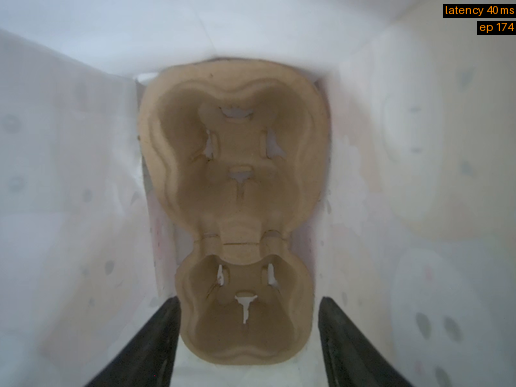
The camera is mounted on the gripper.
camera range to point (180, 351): 8 cm
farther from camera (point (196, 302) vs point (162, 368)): Point (196, 302)
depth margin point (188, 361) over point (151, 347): 13 cm
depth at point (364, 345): 6 cm
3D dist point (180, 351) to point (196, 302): 9 cm
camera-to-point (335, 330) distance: 7 cm
